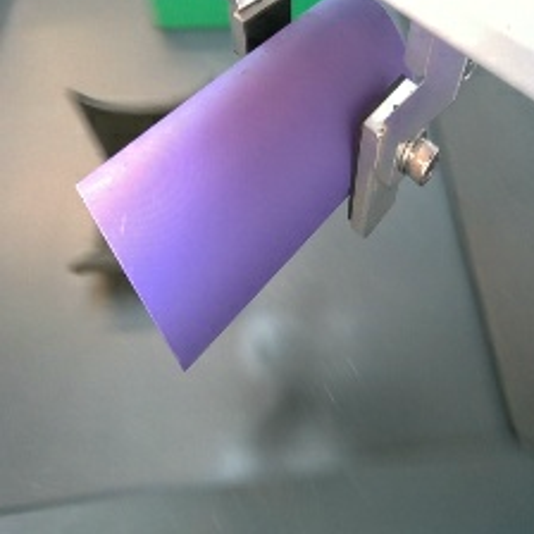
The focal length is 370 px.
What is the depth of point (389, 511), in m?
0.226
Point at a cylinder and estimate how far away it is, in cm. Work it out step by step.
Pixel: (203, 208)
Opposite edges: (130, 277), (401, 71)
Span in the image = sqrt((401 - 130)^2 + (277 - 71)^2) = 340 px
True span: about 9.7 cm
Depth = focal length * true span / span in the image = 370 * 9.7 / 340 = 10.6 cm
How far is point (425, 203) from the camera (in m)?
0.348
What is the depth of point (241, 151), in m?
0.103
